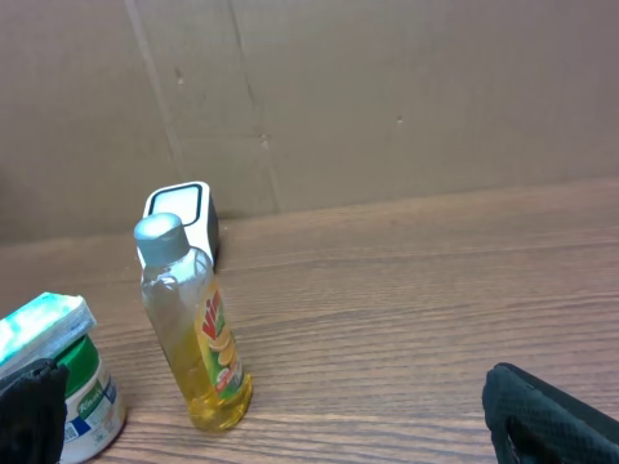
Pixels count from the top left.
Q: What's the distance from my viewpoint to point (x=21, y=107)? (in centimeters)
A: The camera is 63.5 cm from point (x=21, y=107).
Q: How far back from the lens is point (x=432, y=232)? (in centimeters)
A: Around 51.7 cm.
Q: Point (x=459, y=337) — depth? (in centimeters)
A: 35.4 cm.
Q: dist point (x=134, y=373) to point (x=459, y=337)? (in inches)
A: Around 11.5 in, point to point.
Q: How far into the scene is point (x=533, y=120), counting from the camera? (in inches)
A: Looks like 21.5 in.
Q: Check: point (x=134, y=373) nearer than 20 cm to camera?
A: no
